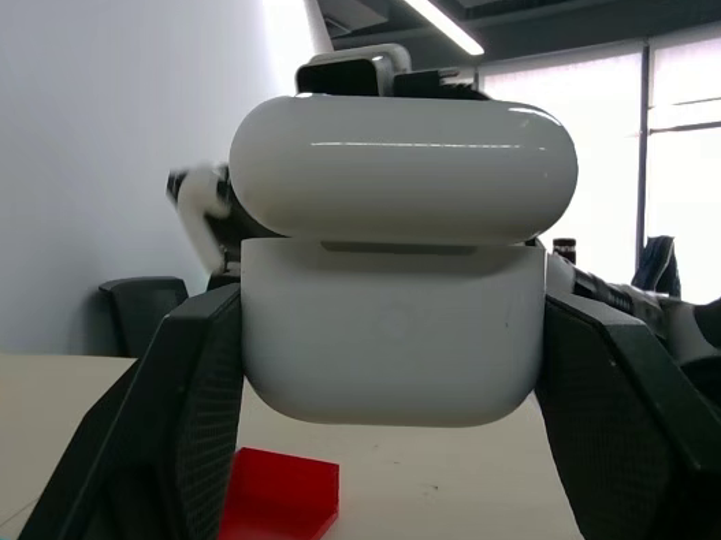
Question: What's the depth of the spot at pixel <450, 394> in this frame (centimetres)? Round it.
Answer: ~8 cm

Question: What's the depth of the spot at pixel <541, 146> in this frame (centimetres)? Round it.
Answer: ~7 cm

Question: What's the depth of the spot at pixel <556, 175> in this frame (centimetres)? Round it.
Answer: ~7 cm

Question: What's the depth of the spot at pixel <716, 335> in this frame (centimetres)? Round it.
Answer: ~32 cm

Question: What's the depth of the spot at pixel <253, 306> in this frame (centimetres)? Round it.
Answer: ~9 cm

